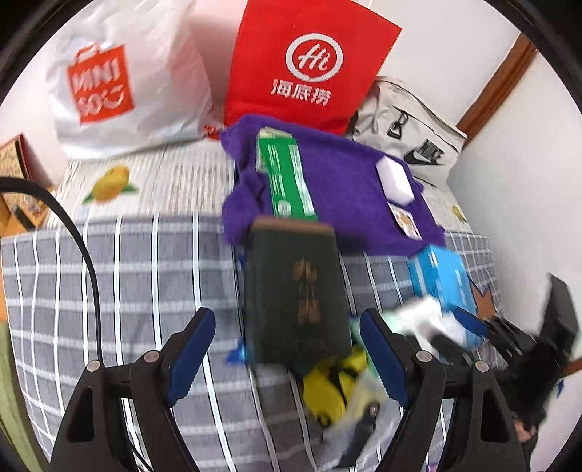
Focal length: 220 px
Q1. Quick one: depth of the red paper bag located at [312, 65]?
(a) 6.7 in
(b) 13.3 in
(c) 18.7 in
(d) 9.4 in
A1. (d) 9.4 in

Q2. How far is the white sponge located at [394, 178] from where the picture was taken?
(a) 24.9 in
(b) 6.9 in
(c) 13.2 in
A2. (c) 13.2 in

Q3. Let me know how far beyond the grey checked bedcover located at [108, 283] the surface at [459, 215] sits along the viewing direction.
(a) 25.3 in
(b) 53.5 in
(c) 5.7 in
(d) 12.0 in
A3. (d) 12.0 in

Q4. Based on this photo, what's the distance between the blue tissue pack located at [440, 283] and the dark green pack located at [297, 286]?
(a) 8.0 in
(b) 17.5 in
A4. (a) 8.0 in

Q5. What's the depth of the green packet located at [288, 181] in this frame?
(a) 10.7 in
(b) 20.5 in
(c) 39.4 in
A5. (a) 10.7 in

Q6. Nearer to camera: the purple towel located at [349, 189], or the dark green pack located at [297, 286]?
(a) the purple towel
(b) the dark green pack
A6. (b) the dark green pack

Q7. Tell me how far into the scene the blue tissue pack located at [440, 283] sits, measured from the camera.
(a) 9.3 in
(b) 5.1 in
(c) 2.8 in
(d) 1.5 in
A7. (a) 9.3 in

